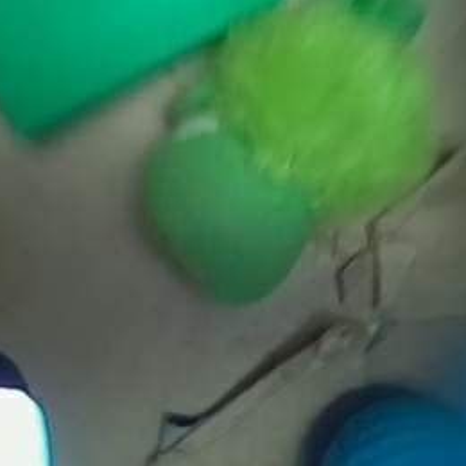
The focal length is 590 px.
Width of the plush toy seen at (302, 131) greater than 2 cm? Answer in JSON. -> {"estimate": true}
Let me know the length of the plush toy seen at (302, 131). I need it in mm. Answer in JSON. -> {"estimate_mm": 58}
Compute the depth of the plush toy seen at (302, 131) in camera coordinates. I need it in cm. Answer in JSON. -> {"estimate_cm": 10.3}
